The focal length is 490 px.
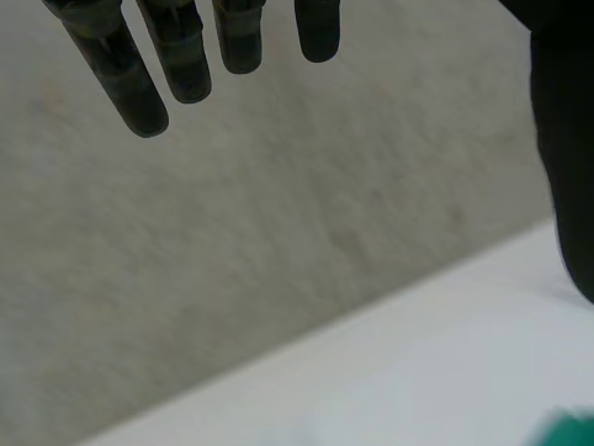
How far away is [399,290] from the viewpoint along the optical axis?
0.720m

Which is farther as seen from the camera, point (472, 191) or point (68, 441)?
point (472, 191)

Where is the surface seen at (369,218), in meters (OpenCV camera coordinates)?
(0.105, -0.006, 0.699)

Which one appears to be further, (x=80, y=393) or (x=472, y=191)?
(x=472, y=191)

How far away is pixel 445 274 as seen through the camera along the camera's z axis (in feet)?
2.363

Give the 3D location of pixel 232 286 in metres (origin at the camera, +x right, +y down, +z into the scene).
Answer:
(-0.086, 0.086, 0.658)

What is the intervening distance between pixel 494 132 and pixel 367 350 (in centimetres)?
40.7

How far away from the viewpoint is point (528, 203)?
30.22 inches

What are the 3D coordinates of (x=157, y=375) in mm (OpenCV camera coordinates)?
(-183, 200, 642)

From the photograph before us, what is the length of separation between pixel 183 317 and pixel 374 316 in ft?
0.846

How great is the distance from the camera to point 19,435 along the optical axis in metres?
0.607

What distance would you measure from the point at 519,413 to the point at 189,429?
1.187ft

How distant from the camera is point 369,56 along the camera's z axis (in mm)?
681

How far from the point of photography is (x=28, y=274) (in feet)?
1.957

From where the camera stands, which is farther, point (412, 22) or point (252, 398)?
point (412, 22)

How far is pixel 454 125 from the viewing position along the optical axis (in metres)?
0.722

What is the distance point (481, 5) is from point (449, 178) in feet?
0.866

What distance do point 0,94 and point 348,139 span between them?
42.1 cm

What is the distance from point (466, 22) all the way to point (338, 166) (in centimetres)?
29.7

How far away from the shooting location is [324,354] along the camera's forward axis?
614mm

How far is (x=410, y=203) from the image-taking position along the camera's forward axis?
2.345 ft
